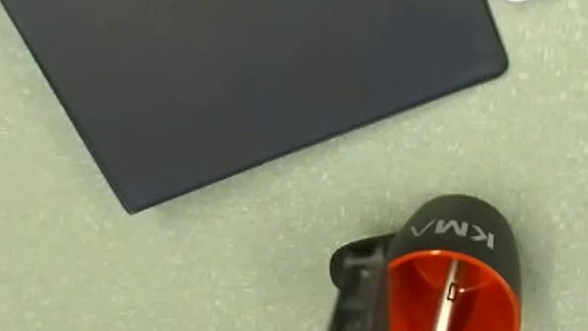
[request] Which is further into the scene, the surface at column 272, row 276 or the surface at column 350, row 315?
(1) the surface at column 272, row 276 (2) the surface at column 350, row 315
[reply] (1)
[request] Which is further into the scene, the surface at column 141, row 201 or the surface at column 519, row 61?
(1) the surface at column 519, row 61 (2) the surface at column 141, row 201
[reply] (2)
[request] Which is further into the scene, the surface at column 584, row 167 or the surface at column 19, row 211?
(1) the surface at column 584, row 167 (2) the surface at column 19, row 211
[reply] (2)
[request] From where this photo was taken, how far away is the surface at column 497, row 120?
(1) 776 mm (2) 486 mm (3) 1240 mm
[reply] (2)
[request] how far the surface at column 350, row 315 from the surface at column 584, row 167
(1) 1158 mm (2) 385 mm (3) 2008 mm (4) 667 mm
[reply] (2)
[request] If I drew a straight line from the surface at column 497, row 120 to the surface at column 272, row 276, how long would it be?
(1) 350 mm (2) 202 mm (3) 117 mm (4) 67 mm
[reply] (2)
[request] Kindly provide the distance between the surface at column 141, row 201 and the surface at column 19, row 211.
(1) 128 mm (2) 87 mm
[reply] (1)
